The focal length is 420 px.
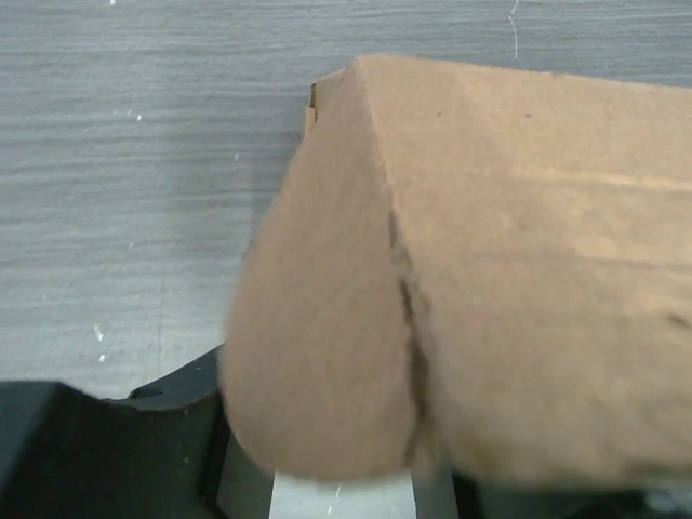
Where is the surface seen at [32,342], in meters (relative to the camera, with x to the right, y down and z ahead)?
(-0.207, 0.053, 0.276)

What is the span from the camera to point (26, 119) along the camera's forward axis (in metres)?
0.263

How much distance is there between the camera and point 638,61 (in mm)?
316

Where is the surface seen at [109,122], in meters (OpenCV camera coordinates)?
(-0.152, -0.089, 0.270)

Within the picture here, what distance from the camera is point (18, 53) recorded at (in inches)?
10.21

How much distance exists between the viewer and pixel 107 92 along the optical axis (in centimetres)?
26.8

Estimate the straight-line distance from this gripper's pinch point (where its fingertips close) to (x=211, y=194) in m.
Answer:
0.172

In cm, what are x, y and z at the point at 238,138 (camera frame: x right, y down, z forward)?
(-7.2, -8.2, 28.2)

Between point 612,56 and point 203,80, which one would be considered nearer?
point 203,80

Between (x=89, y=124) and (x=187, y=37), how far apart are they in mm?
85

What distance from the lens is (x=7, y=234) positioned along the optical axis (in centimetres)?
26.8

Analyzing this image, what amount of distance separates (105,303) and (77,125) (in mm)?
116

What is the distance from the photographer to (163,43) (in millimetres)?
270

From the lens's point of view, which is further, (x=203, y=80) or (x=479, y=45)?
(x=479, y=45)

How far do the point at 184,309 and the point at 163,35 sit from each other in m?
0.179

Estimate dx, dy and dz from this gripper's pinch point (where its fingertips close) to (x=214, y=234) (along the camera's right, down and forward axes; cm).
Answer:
(-8.7, -3.5, 13.6)

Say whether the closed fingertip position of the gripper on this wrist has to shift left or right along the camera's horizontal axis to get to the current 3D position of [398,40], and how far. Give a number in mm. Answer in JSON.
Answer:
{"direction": "right", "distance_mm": 38}

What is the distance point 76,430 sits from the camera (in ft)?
0.131

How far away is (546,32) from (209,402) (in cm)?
34.5

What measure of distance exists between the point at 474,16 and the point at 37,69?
0.951 feet

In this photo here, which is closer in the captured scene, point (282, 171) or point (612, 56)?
point (282, 171)

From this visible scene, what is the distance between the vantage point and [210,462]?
0.067 meters

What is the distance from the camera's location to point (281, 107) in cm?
28.4

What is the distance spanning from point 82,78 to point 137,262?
121mm

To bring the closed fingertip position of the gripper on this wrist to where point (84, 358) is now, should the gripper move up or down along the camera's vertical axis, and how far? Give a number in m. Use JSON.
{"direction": "down", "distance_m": 0.048}
